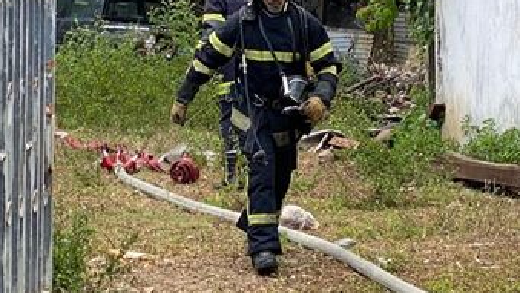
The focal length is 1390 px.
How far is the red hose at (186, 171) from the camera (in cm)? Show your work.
Edges: (168, 170), (200, 170)
Real span ~ 26.8 cm
Apparent span = 200 - 168 = 32 px
Depth = focal length * real span / apparent span = 1390 * 26.8 / 32 = 1164.1 cm
